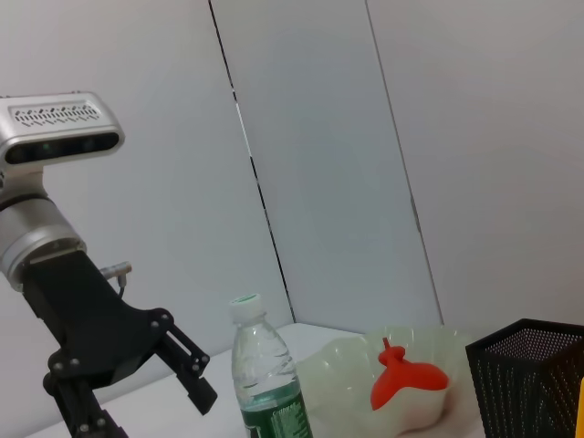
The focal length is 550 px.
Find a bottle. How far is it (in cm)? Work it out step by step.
Location: (266, 382)
Edges: (233, 377), (293, 363)
Size in the image = √((293 - 233)² + (377 - 363)²) = 62 px
Real size ≈ 5.9 cm
Distance = focal length · real size / size in the image = 550 · 5.9 / 62 = 52.3 cm
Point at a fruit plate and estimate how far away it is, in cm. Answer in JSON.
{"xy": [338, 376], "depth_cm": 66.8}
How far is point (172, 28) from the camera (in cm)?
99.9
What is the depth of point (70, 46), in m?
0.910
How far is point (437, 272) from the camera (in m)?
0.722
